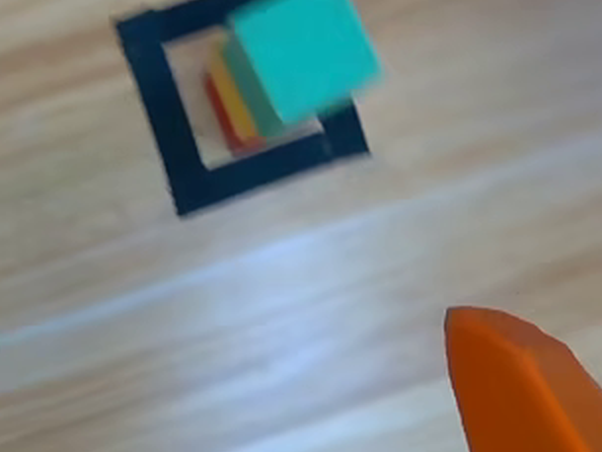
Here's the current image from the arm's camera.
[request] Say which is nearer to the lens: pixel (488, 212) or the green cube at (301, 46).
[reply] the green cube at (301, 46)
[request] how far is pixel (488, 212) from the green cube at (301, 46) in real life
Give it in cm.
[reply] 15.9 cm
[request] What depth does the camera see pixel (484, 4) at? Give it in cm.
[reply] 42.3 cm
[request] Tell me the distance between the camera and pixel (139, 437). Give it in cm.
[reply] 37.5 cm
[request] How far back from the lens is pixel (210, 237)? Give it in cm.
[reply] 38.8 cm
[request] From where this photo was taken, how far away is pixel (340, 18)? Give it in cm.
[reply] 30.8 cm
[request] How much distance separates the camera from pixel (376, 188)? Give it in cm.
[reply] 40.6 cm
[request] Find the distance between pixel (42, 381) and the camera. Give it in cm.
[reply] 36.7 cm
